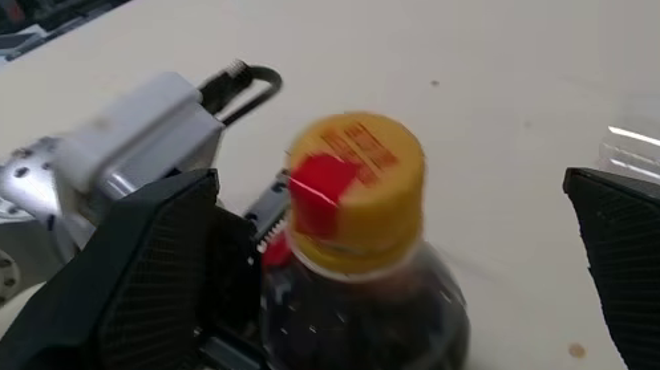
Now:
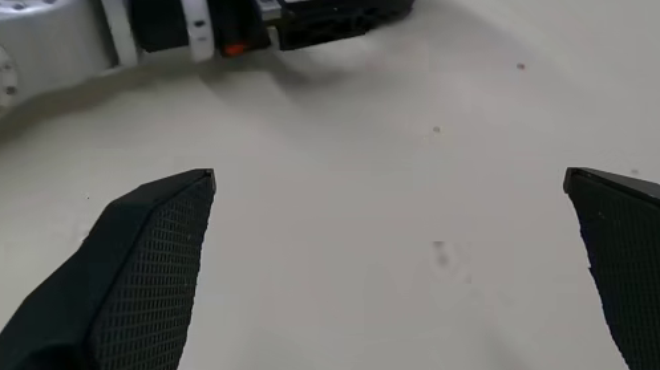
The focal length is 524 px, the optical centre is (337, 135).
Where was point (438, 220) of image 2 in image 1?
hidden
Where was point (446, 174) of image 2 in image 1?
hidden
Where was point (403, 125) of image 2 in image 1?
hidden
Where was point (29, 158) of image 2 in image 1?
hidden
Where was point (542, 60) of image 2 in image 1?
[451, 77]
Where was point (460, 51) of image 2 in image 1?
[386, 93]
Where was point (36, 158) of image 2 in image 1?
hidden
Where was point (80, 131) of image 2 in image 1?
hidden
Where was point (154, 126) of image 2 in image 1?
hidden
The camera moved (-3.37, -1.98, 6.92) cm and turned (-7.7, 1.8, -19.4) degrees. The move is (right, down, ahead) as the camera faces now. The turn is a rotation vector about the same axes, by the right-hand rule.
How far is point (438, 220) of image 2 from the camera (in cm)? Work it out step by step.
Same point in image 1: hidden, so can't triangulate
Estimated depth ≈ 23.5 cm
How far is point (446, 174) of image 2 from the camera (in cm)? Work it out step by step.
Same point in image 1: hidden, so can't triangulate
Estimated depth ≈ 25.4 cm
